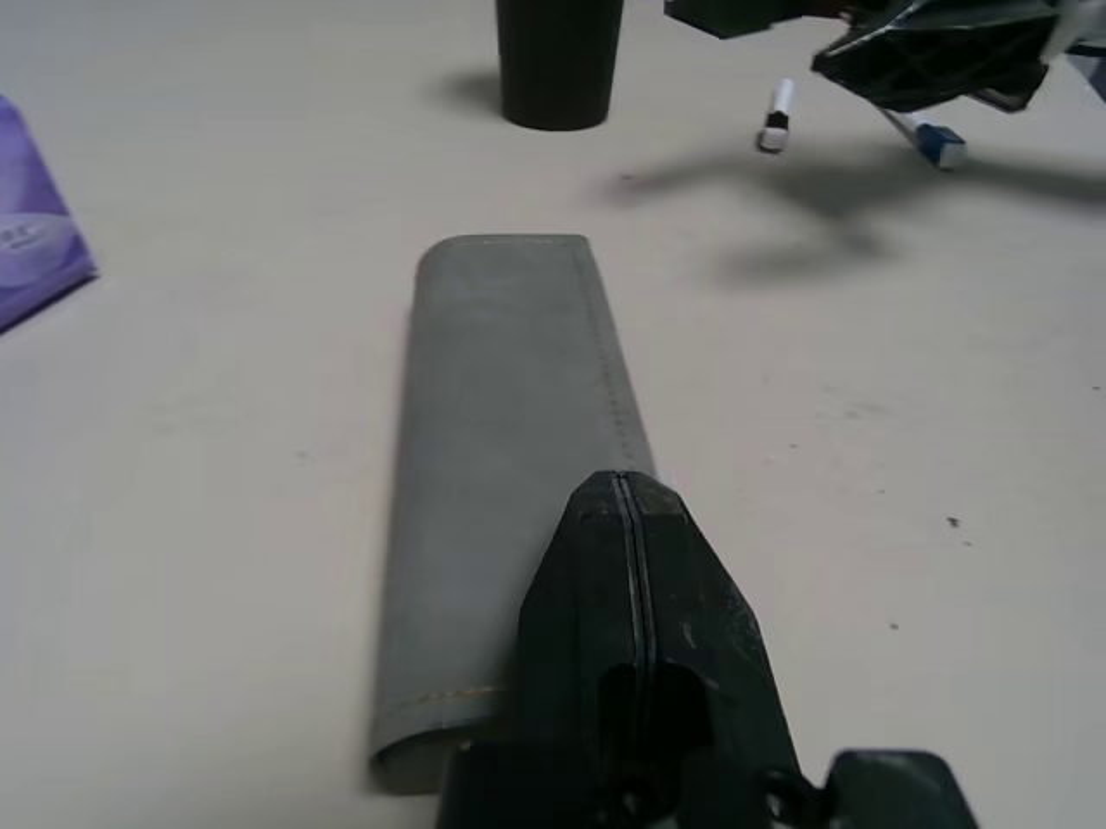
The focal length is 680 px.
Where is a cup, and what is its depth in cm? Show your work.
Location: (557, 61)
Opposite edges: (500, 65), (614, 65)
Apparent size = 614 − 500 = 114 px
Actual size ≈ 5.8 cm
Depth = focal length × actual size / apparent size = 680 × 5.8 / 114 = 34.6 cm
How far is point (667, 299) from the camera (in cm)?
23.7
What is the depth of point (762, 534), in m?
0.16
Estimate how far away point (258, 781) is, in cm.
11.8
